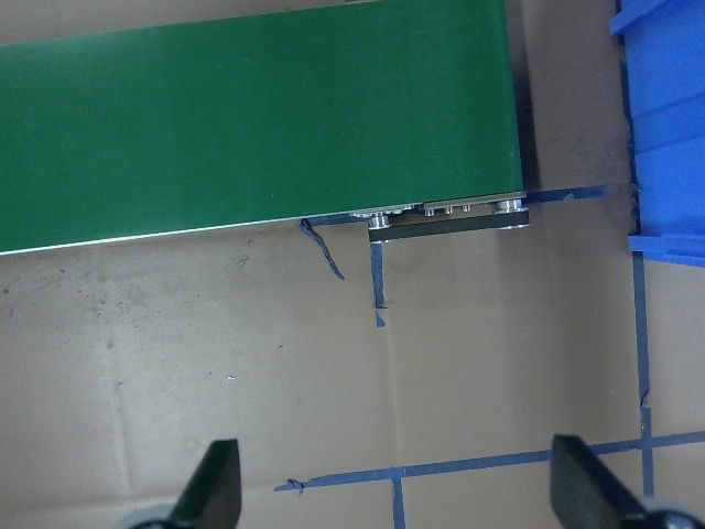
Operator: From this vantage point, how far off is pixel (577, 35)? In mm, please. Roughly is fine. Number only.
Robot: 449
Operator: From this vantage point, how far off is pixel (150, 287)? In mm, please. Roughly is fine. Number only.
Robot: 454
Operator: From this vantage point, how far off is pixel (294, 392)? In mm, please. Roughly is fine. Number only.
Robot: 464
